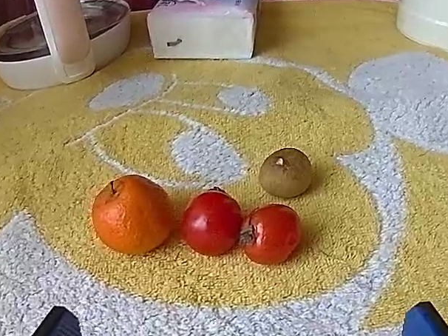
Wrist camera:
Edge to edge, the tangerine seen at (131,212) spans 3.8cm.
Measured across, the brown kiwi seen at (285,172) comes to 2.9cm.
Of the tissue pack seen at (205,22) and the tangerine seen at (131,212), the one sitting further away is the tissue pack.
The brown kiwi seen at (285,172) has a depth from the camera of 22.9cm.
